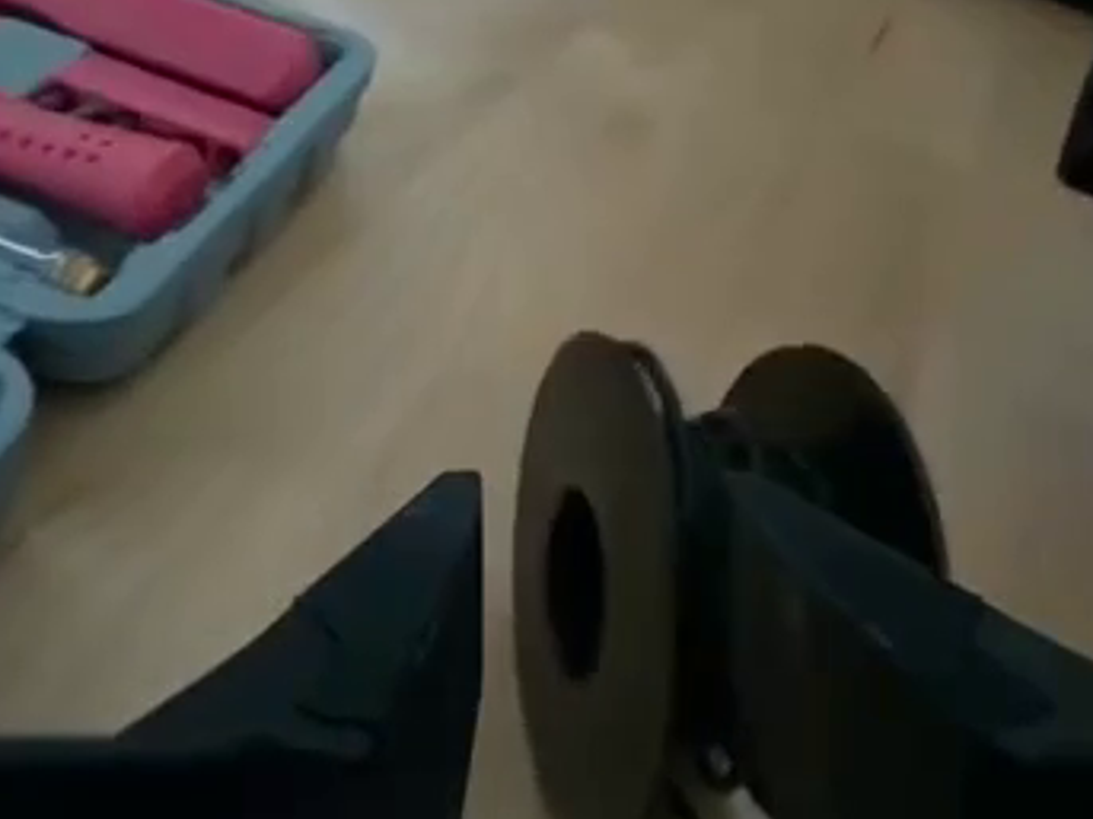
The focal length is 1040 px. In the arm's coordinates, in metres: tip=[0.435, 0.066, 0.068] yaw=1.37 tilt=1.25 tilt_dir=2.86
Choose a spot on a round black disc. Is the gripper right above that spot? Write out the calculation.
Round black disc: pixel (594, 712)
Where the gripper would land: (471, 809)
Gap right in the image: about 0.008 m
Gap up in the image: about -0.001 m
Image right, in the arm's axes = (cos(yaw), sin(yaw)) = (cos(1.37), sin(1.37)) = (0.199, 0.980)
Image up, in the arm's axes = (-sin(yaw), cos(yaw)) = (-0.980, 0.199)
Move = gap right * image right + gap up * image up = 0.008 * (0.199, 0.980) + (-0.001) * (-0.980, 0.199) = (0.003, 0.008) m
Target = tip + move = (0.435, 0.066) + (0.003, 0.008) = (0.438, 0.074) m
Distance to move = sqrt(0.003^2 + 0.008^2) = 0.009 m
Lined up (within 0.02 m)? 0.009 < 0.02, so yes
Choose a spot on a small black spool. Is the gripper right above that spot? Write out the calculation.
Small black spool: pixel (619, 530)
Where the gripper would land: (471, 809)
Gap right in the image: about 0.005 m
Gap up in the image: about 0.008 m
Image right, in the arm's axes = (cos(yaw), sin(yaw)) = (cos(1.37), sin(1.37)) = (0.199, 0.980)
Image up, in the arm's axes = (-sin(yaw), cos(yaw)) = (-0.980, 0.199)
Move = gap right * image right + gap up * image up = 0.005 * (0.199, 0.980) + 0.008 * (-0.980, 0.199) = (-0.007, 0.006) m
Target = tip + move = (0.435, 0.066) + (-0.007, 0.006) = (0.428, 0.072) m
Distance to move = sqrt((-0.007)^2 + 0.006^2) = 0.009 m
Lined up (within 0.02 m)? 0.009 < 0.02, so yes
